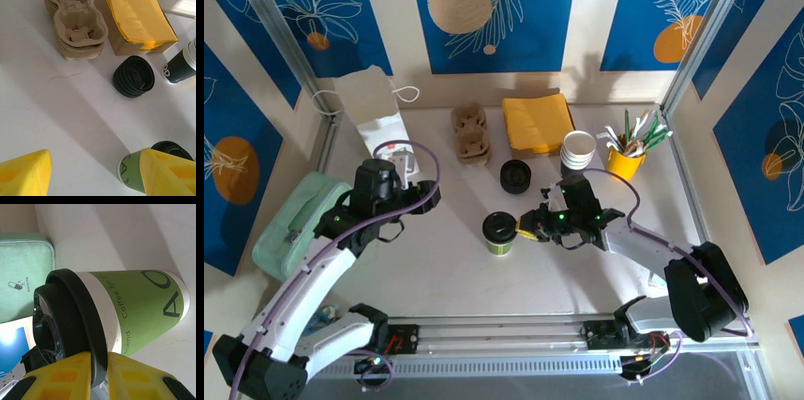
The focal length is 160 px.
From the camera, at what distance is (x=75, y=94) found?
36.0 cm

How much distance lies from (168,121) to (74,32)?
331 millimetres

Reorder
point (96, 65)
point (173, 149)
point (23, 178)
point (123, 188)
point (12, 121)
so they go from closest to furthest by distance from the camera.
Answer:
point (23, 178) < point (173, 149) < point (12, 121) < point (123, 188) < point (96, 65)

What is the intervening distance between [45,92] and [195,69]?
368mm

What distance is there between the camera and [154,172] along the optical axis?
7.5 cm

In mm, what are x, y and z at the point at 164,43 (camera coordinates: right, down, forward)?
(195, -162, 476)

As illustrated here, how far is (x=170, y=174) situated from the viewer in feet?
0.210

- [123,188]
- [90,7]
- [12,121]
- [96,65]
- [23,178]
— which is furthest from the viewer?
[96,65]

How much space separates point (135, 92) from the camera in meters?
0.373

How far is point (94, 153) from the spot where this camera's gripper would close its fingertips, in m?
0.246

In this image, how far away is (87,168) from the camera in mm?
311

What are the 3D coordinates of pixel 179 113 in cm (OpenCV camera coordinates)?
(23.2, 4.2, 46.3)

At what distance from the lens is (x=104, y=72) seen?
41.6cm

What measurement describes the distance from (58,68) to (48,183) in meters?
0.311

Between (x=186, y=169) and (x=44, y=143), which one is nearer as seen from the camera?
(x=186, y=169)

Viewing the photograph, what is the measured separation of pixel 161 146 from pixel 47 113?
0.710ft

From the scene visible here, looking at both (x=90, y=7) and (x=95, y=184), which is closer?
(x=95, y=184)

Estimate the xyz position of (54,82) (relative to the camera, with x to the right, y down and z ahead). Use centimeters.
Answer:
(-9.6, -3.5, 35.2)

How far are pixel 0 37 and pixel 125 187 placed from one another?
0.414m

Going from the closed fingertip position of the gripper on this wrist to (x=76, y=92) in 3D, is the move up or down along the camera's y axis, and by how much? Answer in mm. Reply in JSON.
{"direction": "up", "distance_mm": 46}

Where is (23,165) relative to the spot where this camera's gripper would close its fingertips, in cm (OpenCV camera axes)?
(-3.3, -0.4, -2.2)

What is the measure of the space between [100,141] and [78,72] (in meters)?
0.166

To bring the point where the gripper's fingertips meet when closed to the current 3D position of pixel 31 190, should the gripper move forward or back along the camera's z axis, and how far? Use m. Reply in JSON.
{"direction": "back", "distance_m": 0.028}

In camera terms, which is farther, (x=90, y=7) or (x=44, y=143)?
(x=90, y=7)

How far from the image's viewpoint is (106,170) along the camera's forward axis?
1.061 feet

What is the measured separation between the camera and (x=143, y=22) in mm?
468

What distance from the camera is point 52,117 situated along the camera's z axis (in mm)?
322
